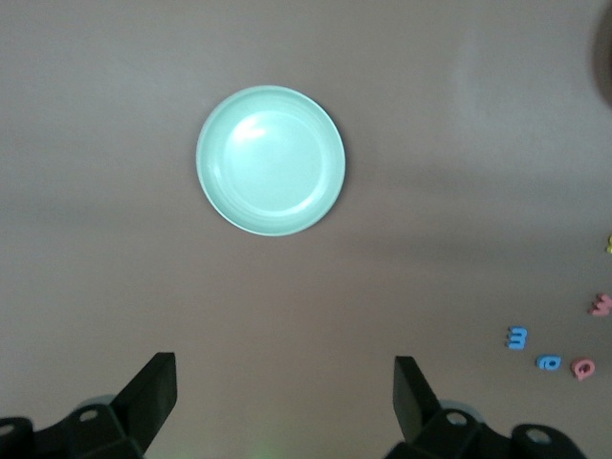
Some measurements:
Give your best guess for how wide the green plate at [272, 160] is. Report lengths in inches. 8.0 inches
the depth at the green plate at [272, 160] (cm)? 52.2 centimetres
